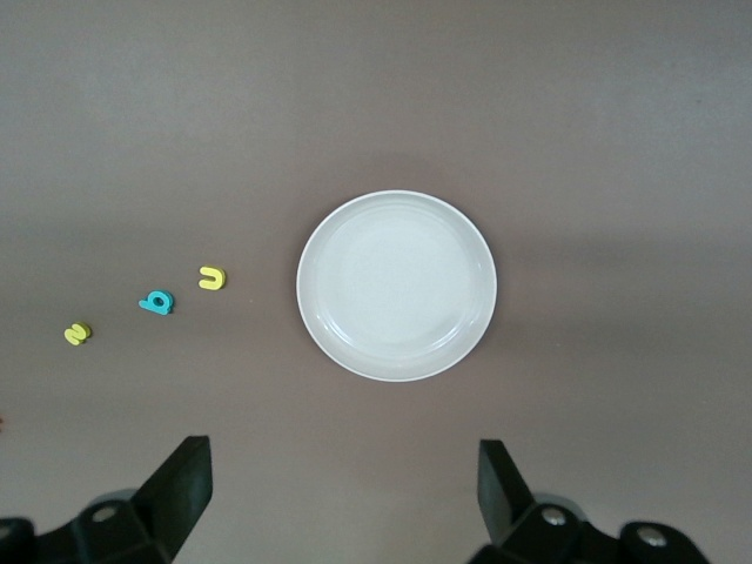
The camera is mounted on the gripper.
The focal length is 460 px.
the plate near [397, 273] fingertip range - 31.4 centimetres
